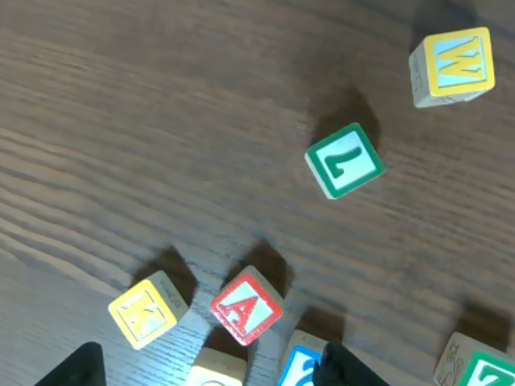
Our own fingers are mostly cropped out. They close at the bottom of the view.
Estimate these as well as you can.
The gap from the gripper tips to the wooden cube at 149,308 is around 15.9 cm.
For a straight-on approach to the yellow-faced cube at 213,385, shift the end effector 0.4 cm right and 12.0 cm down.
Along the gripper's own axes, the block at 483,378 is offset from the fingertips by 13.7 cm right, 10.0 cm down and 9.1 cm forward.
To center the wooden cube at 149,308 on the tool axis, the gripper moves 3.1 cm left and 8.6 cm down.
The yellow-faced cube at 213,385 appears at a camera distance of 24.4 cm.
